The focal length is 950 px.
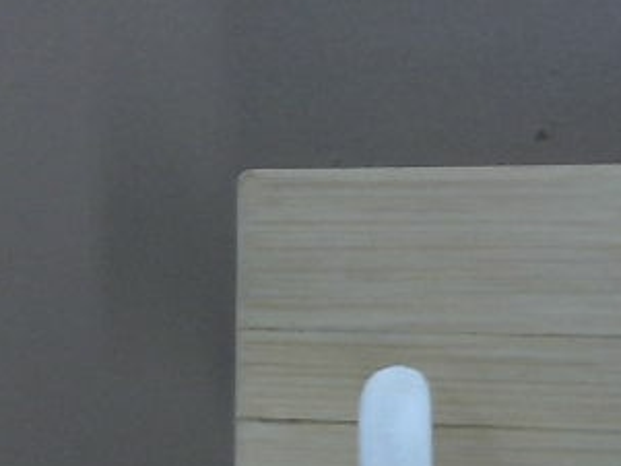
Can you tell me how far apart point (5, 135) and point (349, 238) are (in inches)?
4.29

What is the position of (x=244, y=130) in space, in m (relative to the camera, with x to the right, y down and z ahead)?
(-0.018, -0.028, 0.262)

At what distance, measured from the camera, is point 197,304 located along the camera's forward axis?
0.262m

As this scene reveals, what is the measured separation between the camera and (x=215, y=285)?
26.1 centimetres

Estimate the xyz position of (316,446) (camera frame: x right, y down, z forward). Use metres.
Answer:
(0.002, 0.053, 0.236)

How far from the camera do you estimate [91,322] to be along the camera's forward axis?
0.882 feet

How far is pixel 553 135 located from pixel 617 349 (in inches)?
2.28

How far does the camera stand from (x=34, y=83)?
10.95 inches

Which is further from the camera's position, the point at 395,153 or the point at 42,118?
the point at 42,118

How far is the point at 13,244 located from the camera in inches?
10.88

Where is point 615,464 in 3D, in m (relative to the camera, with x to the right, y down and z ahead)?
(0.072, 0.055, 0.219)

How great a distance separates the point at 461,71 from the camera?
9.81 inches

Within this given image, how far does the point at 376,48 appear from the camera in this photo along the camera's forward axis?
0.255 metres

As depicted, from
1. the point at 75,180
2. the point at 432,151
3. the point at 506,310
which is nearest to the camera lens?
the point at 506,310

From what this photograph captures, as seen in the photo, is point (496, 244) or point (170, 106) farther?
point (170, 106)

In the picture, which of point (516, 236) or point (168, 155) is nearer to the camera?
point (516, 236)

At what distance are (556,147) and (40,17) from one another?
15.0 centimetres

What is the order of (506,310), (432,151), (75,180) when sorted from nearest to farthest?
(506,310)
(432,151)
(75,180)

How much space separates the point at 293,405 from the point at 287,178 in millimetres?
57

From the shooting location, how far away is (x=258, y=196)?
0.244m

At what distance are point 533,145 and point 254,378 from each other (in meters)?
0.093

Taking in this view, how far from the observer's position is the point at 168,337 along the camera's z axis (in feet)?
0.863
